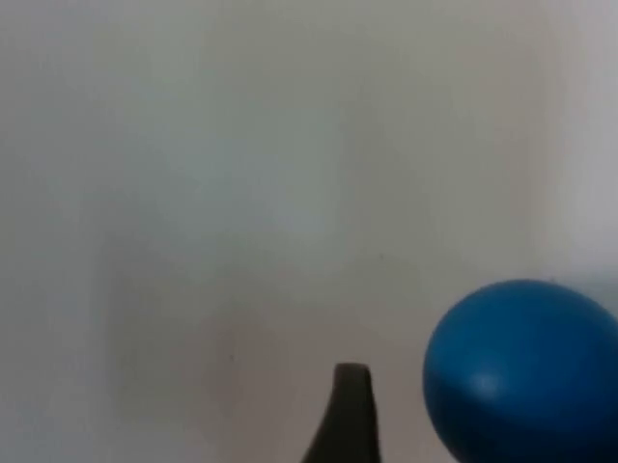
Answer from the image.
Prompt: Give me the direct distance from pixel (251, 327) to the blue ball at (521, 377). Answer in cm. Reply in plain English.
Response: Roughly 6.9 cm in a straight line.

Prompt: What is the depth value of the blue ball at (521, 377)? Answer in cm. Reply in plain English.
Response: I'd say 11.3 cm.

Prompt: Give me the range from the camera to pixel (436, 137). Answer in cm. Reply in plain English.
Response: I'd say 14.5 cm.

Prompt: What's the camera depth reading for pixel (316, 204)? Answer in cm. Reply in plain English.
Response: Approximately 14.9 cm.

